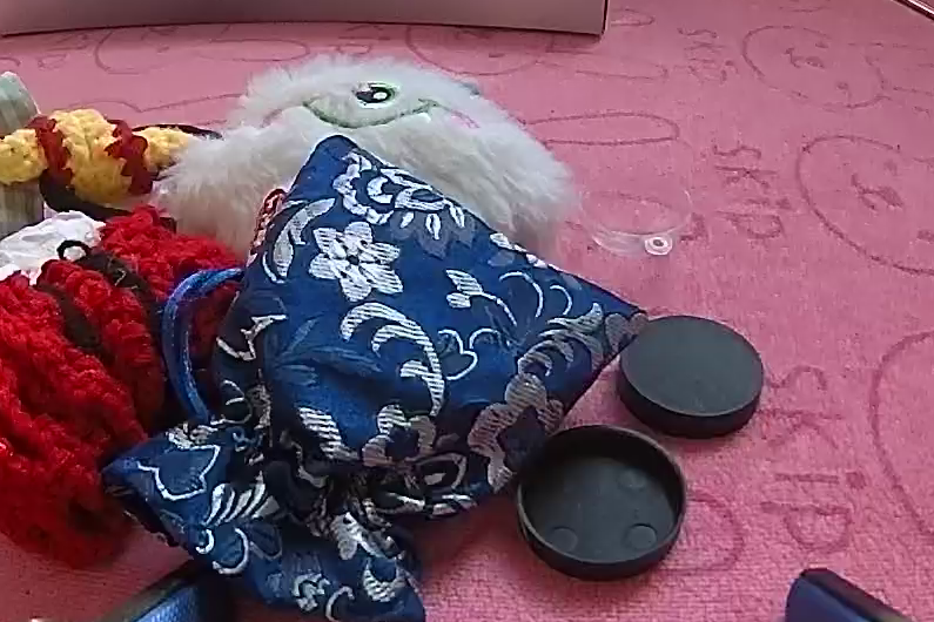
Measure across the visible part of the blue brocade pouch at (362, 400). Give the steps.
Real span ≈ 6.1 cm
Endpoints: (225, 314), (504, 488)
Apparent span = √((504 − 225)² + (488 − 314)²) = 329 px
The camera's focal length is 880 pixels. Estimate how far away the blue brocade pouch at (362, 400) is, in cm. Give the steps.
Depth = focal length × real span / apparent span = 880 × 6.1 / 329 = 16.3 cm
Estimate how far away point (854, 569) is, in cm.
16.3
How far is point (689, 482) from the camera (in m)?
0.18
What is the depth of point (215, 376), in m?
0.15
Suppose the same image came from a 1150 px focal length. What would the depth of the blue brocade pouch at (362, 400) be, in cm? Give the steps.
Depth = focal length × real span / apparent span = 1150 × 6.1 / 329 = 21.3 cm
